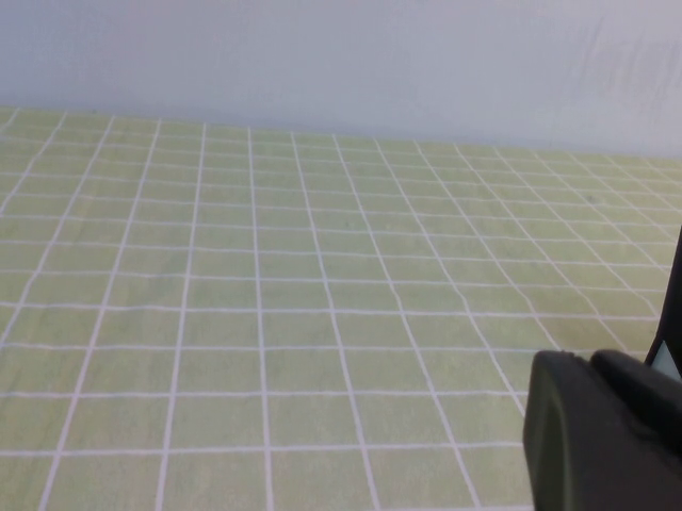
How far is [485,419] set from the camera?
1.220 ft

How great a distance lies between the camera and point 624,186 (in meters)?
0.75

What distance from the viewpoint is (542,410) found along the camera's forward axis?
0.10m

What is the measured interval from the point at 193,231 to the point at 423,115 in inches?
15.30

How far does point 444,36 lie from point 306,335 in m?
0.48

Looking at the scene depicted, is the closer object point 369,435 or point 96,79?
point 369,435

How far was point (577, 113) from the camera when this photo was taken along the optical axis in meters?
0.84

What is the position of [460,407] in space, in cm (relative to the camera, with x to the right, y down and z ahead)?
(7.2, 8.4, 37.9)

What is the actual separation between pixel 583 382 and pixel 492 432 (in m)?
0.28

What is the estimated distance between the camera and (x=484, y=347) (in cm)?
43.2

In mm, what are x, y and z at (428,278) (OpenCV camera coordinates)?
(72, 11, 505)

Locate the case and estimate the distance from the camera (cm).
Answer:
[674, 299], 37.5 cm

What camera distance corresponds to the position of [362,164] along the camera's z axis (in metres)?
0.71

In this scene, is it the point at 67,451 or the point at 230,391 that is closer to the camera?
the point at 67,451

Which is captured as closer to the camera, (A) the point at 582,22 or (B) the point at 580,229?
(B) the point at 580,229

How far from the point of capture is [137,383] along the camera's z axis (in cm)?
36.6

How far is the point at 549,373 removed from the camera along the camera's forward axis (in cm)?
10.0

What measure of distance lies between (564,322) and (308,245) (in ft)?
0.68
